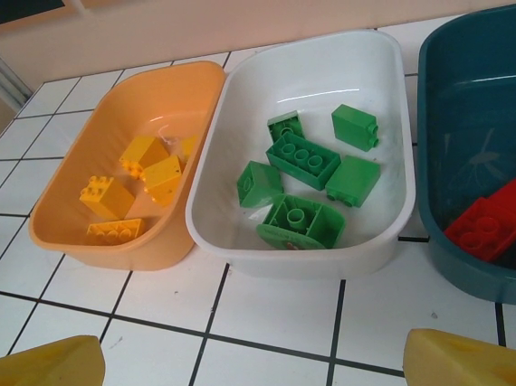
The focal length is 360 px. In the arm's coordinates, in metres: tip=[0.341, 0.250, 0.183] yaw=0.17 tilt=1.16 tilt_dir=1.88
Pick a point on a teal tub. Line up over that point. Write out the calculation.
Teal tub: pixel (461, 108)
Going straight down, the gripper lands: below the image
Gap right in the image ≈ 0.155 m
Gap up in the image ≈ 0.247 m
Image right, in the arm's axes = (cos(yaw), sin(yaw)) = (cos(0.17), sin(0.17)) = (0.986, 0.169)
Image up, in the arm's axes = (-sin(yaw), cos(yaw)) = (-0.169, 0.986)
Move = gap right × image right + gap up × image up = 0.155 × (0.986, 0.169) + 0.247 × (-0.169, 0.986) = (0.111, 0.270) m
New position = tip + move = (0.341, 0.250) + (0.111, 0.270) = (0.452, 0.520) m
Distance to move = √(0.111² + 0.270²) = 0.292 m
Lined up before the move (within 0.02 m)? 0.292 ≥ 0.02, so no
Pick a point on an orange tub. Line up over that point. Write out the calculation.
Orange tub: pixel (53, 240)
Going straight down, the gripper lands: below the image
Gap right in the image ≈ -0.228 m
Gap up in the image ≈ 0.165 m
Image right, in the arm's axes = (cos(yaw), sin(yaw)) = (cos(0.17), sin(0.17)) = (0.986, 0.169)
Image up, in the arm's axes = (-sin(yaw), cos(yaw)) = (-0.169, 0.986)
Move = gap right × image right + gap up × image up = -0.228 × (0.986, 0.169) + 0.165 × (-0.169, 0.986) = (-0.253, 0.124) m
New position = tip + move = (0.341, 0.250) + (-0.253, 0.124) = (0.088, 0.374) m
Distance to move = √((-0.253)² + 0.124²) = 0.282 m
Lined up before the move (within 0.02 m)? 0.282 ≥ 0.02, so no
